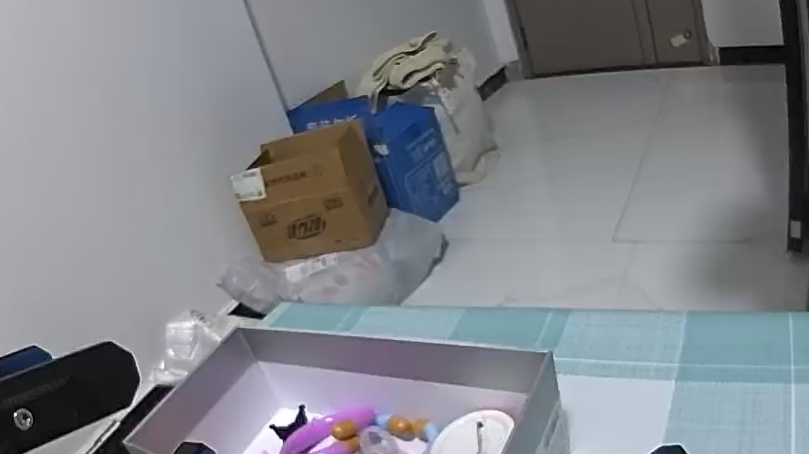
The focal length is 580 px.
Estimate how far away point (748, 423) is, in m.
0.231
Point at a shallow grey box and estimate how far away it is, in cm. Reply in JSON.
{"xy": [258, 373], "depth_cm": 31.9}
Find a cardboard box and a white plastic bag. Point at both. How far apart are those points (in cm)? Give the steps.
Cardboard box: pixel (311, 194), depth ≈ 112.5 cm
White plastic bag: pixel (384, 270), depth ≈ 115.3 cm
Gap across the image ≈ 20.8 cm
Depth gap = 115.3 − 112.5 = 2.8 cm
Total distance = √(gap across the image² + depth gap²) = √(20.8² + 2.8²) = 21.0 cm
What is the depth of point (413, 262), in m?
1.217
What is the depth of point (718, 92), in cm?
178.8
